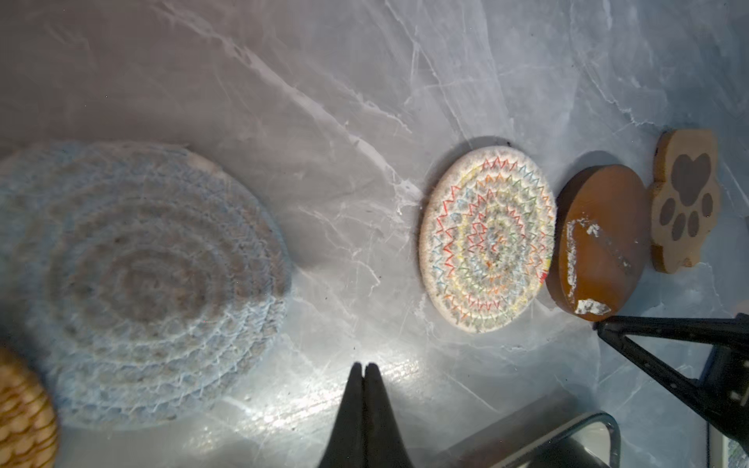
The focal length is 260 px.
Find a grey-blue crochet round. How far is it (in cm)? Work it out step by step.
Position in the image: (144, 260)
Edge pixels: (144, 143), (144, 426)
Size in pixels = 426 - 143 = 283 px
Actual size ≈ 10.4 cm
Depth = focal length · actual size / size in pixels = 260 · 10.4 / 283 = 9.6 cm
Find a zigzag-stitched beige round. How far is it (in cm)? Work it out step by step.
Position in the image: (487, 226)
Edge pixels: (479, 332), (494, 146)
Size in pixels = √((494 - 479)² + (332 - 146)²) = 187 px
Actual size ≈ 10.5 cm
Depth = focal length · actual size / size in pixels = 260 · 10.5 / 187 = 14.6 cm
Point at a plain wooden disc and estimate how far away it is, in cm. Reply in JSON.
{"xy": [602, 246], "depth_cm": 19.0}
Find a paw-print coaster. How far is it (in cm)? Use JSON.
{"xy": [675, 171], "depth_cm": 22.3}
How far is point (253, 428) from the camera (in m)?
0.127
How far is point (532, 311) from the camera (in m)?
0.189
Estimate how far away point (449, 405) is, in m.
0.170
